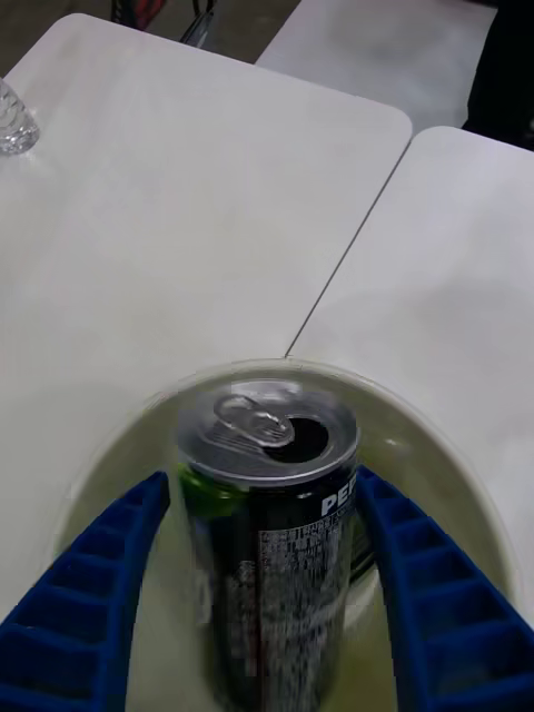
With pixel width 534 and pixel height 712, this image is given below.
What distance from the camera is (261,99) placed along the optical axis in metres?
0.587

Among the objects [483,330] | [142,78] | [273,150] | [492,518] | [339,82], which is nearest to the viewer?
[492,518]

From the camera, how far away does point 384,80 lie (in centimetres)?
143.5

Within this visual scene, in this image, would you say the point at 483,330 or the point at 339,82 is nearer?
the point at 483,330

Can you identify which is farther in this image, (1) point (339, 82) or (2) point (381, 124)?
(1) point (339, 82)

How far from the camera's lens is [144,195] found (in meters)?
0.554

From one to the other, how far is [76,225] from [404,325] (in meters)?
0.418

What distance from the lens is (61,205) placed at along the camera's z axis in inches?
22.18

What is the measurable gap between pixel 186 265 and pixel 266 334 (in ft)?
0.433

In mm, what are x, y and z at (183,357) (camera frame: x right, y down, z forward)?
(-89, -1, 473)

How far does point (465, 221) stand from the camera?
0.487 meters

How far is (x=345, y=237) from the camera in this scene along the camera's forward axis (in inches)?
19.69

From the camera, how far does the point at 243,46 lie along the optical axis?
164.5cm

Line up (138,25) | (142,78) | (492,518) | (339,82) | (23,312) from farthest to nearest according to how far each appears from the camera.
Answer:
1. (339,82)
2. (138,25)
3. (142,78)
4. (23,312)
5. (492,518)

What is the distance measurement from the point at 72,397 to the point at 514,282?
48.6 centimetres

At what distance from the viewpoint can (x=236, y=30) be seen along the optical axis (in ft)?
5.511

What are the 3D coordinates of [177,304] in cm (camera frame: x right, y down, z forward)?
(-10.0, -6.1, 49.6)

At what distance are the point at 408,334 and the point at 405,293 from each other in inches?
1.88

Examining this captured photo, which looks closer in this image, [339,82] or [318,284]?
[318,284]

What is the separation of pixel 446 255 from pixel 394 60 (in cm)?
135.0

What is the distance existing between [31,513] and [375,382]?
367mm

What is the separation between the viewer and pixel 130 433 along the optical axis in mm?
221

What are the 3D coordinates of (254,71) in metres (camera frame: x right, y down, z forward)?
(-0.016, -0.401, 0.607)
